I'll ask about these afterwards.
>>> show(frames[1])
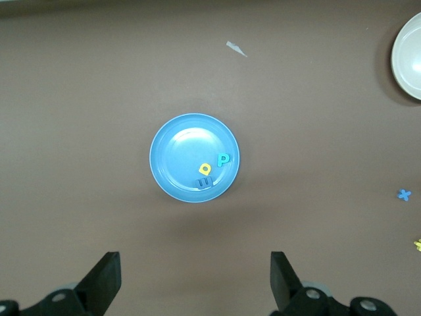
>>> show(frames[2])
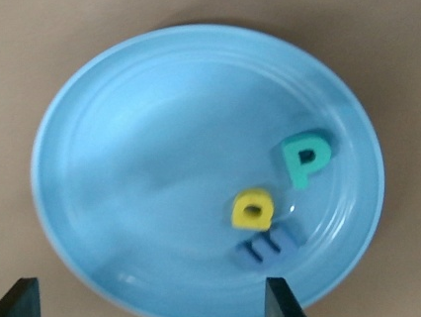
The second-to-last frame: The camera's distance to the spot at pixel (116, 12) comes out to 22 inches.
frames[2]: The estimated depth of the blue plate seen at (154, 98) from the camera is 8 inches.
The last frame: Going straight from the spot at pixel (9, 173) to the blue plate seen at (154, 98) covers 4 inches.
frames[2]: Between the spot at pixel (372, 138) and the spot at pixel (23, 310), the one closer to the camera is the spot at pixel (23, 310).
